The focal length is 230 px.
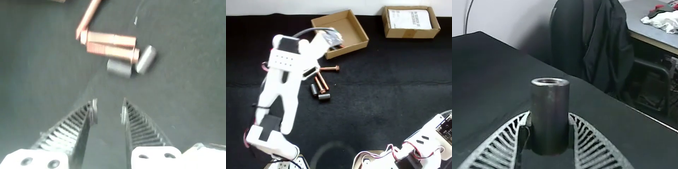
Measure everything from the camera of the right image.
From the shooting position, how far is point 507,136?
10.8 centimetres

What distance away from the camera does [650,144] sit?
0.41 meters

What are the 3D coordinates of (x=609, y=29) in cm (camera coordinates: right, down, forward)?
(17.0, -21.0, 89.4)

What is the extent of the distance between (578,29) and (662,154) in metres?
0.49

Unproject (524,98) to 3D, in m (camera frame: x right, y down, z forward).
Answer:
(-0.078, 0.027, 0.445)

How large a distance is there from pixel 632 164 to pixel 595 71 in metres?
0.56

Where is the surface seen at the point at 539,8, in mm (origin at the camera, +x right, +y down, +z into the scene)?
(-93, -277, 847)

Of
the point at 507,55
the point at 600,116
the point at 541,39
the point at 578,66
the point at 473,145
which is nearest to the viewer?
the point at 473,145

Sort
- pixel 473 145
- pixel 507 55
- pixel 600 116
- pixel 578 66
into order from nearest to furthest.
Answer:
pixel 473 145
pixel 600 116
pixel 507 55
pixel 578 66

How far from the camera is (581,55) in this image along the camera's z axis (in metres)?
0.80

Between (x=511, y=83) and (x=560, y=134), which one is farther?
(x=511, y=83)

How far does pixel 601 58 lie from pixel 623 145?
551 mm

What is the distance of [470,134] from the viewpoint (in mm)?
346

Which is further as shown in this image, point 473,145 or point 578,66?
point 578,66

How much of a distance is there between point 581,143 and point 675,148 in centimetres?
36.9

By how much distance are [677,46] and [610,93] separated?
0.34m

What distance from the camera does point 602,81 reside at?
3.068ft

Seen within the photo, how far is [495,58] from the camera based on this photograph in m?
0.55

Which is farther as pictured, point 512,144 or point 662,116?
point 662,116

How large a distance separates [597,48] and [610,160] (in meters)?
0.81

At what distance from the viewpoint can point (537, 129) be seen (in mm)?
122

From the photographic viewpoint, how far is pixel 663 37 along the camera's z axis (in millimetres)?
1063

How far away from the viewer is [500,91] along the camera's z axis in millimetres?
447
